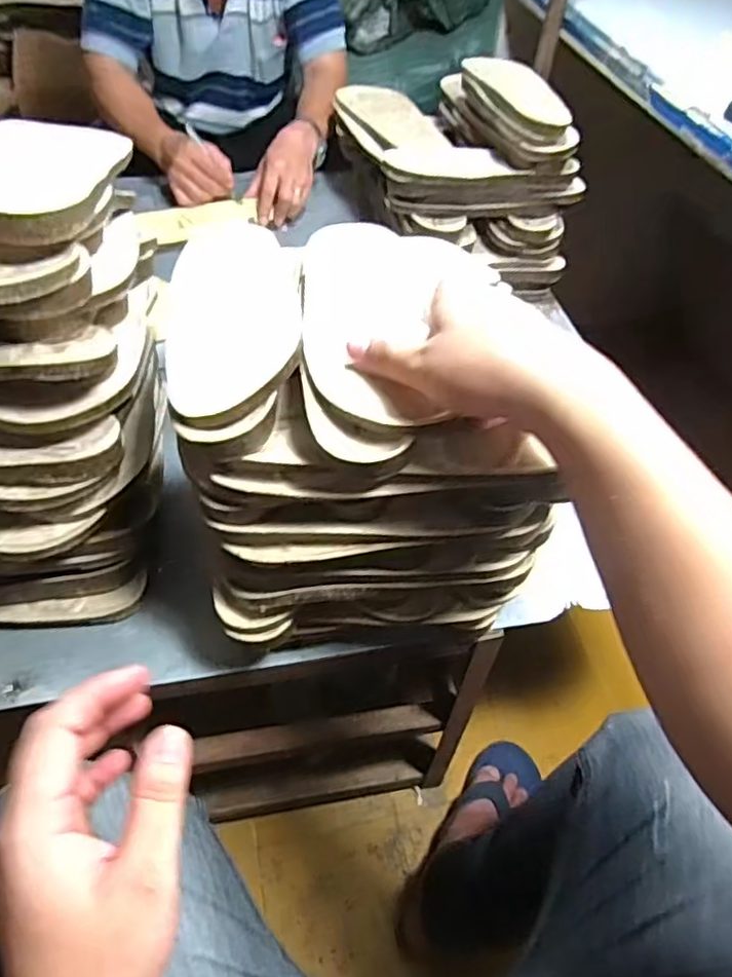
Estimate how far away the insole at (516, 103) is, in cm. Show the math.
Endpoints: (465, 59), (563, 134)
True size ≈ 18.3 cm
Size in pixels = √((563 - 465)² + (134 - 59)²) = 123 px
Focal length ≈ 640 px
Distance from the camera = focal length × true size / size in pixels = 640 × 18.3 / 123 = 95.2 cm
